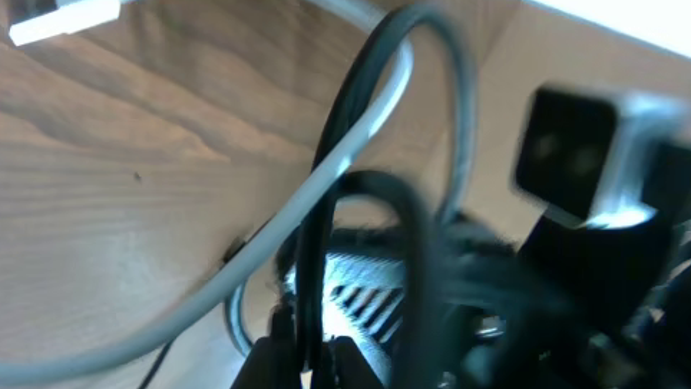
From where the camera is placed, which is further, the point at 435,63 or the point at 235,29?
the point at 435,63

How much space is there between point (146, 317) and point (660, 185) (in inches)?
9.87

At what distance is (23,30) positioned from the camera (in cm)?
11.9

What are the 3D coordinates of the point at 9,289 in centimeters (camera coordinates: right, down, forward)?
(-12.4, 3.5, 16.0)

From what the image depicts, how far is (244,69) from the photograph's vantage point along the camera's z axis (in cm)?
22.0

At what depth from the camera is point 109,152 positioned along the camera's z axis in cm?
17.0

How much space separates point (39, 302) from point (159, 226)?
0.063m

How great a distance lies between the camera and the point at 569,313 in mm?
146

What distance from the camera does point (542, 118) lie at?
172 millimetres

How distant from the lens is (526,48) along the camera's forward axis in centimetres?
80.8

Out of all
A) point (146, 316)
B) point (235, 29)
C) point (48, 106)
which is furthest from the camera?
point (146, 316)

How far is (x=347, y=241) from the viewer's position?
5.08 inches

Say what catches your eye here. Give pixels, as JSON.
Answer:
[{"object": "black cable", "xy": [341, 122]}]

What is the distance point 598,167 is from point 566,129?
0.018 m

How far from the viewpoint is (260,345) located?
8.4 centimetres

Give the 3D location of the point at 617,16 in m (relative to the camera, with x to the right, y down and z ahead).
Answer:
(0.407, -0.269, 0.737)

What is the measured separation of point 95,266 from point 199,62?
0.101 meters

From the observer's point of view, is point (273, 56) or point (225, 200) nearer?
point (273, 56)
